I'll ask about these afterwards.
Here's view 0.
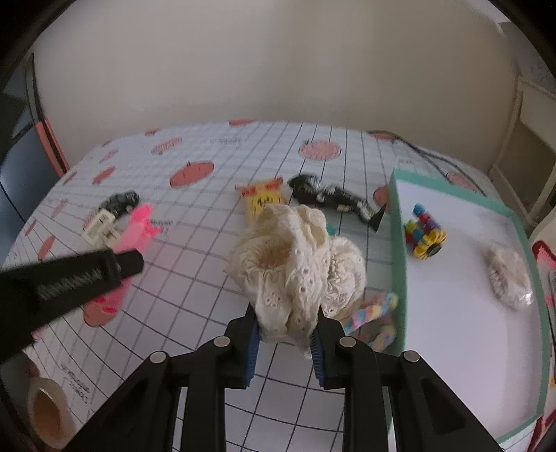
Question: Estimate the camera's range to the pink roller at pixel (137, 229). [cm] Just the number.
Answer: 15.4

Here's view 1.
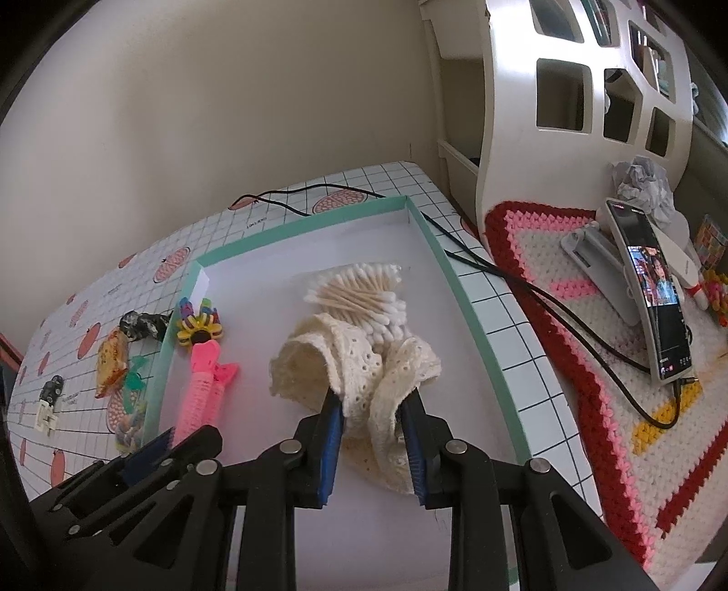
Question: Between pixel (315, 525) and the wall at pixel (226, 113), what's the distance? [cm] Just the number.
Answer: 55.6

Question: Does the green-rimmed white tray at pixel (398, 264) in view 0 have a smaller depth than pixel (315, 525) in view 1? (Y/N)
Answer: N

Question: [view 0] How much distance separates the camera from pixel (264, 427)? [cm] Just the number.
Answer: 10.7

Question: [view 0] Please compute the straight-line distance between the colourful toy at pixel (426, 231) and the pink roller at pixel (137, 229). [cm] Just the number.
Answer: 25.2

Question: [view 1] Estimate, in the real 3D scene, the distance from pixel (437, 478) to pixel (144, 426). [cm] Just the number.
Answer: 19.8

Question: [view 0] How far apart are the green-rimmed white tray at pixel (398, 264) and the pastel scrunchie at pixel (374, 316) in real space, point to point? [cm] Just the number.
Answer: 6.0

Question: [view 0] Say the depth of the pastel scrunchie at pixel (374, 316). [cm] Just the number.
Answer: 12.9

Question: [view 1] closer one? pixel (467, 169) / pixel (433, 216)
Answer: pixel (433, 216)

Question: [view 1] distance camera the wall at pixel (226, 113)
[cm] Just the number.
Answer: 33.5

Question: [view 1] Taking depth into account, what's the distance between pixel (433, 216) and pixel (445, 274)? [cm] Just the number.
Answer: 11.6

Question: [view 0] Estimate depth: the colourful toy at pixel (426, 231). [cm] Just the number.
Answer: 16.0

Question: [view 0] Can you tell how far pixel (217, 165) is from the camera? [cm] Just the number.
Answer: 29.9

